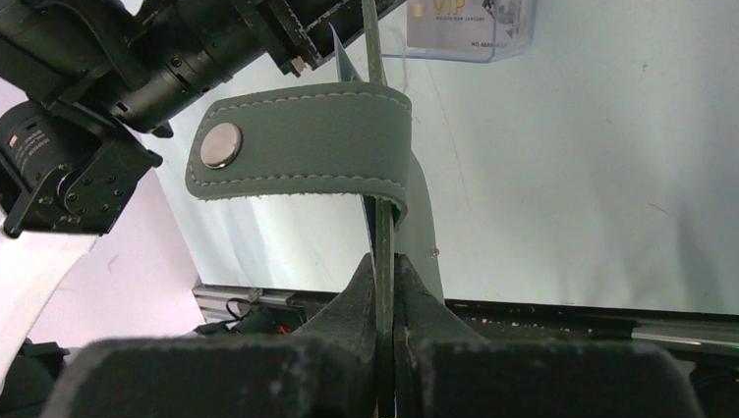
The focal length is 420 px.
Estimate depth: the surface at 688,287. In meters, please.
0.28 meters
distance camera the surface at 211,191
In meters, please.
0.09 meters
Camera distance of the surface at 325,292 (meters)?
0.59 meters
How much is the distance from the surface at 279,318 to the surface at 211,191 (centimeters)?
63 centimeters
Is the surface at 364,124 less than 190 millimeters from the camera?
yep
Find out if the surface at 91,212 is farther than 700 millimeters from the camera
nope
